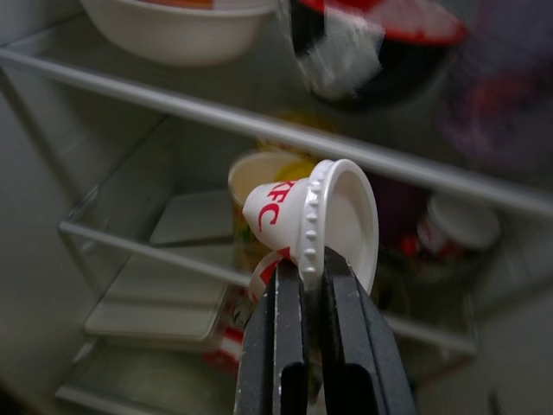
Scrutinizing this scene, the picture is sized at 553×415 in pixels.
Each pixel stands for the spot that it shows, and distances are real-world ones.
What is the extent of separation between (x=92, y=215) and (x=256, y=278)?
1.216ft

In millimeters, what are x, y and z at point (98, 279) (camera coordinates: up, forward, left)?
(-103, 474, 242)

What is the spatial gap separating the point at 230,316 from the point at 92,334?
0.19 metres

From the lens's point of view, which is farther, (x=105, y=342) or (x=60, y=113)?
(x=105, y=342)

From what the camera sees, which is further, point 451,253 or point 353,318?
point 451,253

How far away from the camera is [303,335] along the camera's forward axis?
0.07m

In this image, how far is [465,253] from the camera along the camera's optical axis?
1.030 feet

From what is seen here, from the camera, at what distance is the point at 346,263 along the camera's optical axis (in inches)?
3.43

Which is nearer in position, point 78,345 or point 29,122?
point 29,122

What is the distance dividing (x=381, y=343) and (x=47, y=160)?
0.39 metres

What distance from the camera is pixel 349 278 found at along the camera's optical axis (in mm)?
82

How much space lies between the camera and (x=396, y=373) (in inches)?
2.53

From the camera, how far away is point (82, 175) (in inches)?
15.68

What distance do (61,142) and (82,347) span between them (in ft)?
0.96

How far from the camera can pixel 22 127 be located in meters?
0.32

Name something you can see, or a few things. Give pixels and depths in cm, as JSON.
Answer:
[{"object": "small white KFC cup", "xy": [315, 220], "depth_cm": 8.9}]

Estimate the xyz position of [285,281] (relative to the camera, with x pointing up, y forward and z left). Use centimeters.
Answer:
(-1.8, 8.1, -0.2)

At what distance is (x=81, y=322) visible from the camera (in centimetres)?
46.5
